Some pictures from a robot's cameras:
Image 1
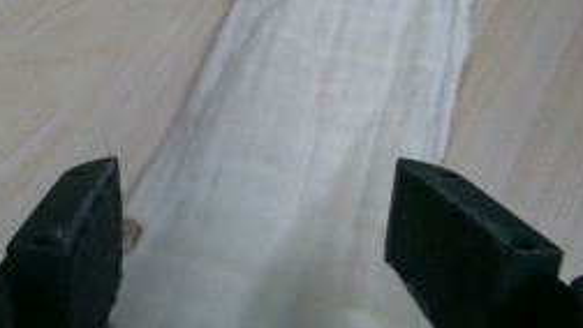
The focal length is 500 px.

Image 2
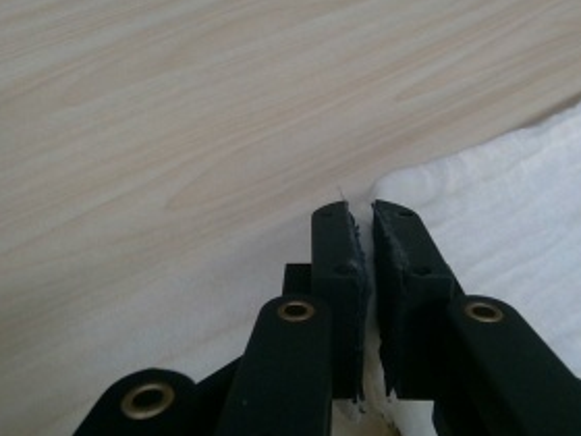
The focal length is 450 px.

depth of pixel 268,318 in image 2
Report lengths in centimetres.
7.2 centimetres
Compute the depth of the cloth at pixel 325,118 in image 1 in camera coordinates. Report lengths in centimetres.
16.3 centimetres
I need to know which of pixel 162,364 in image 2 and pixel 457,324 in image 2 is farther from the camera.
pixel 162,364 in image 2
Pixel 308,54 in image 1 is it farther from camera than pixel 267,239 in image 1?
yes
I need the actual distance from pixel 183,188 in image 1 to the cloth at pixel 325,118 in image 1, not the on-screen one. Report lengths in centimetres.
5.0 centimetres
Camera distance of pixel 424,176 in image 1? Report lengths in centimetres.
9.6 centimetres
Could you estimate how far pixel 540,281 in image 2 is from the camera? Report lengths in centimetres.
14.4 centimetres
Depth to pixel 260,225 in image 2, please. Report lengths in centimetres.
15.9 centimetres
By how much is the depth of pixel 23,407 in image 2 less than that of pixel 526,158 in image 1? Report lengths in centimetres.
3.3 centimetres
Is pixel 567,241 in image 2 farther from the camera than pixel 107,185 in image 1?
yes
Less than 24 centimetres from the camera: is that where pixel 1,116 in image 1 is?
yes
